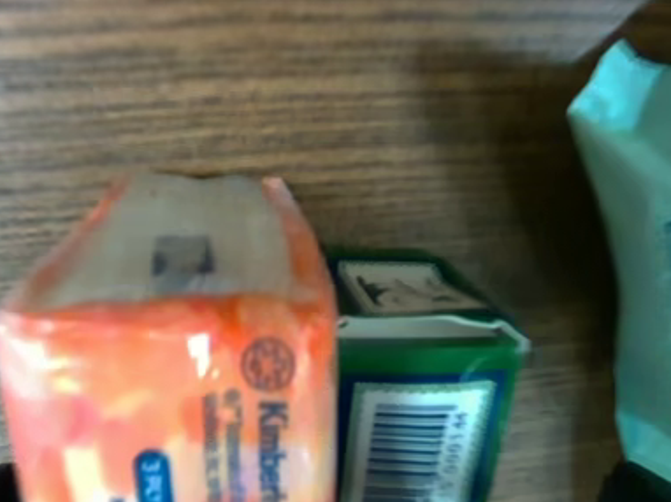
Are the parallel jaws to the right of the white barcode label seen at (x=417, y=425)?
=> no
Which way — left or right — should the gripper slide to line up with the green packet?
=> right
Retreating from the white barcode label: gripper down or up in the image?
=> down
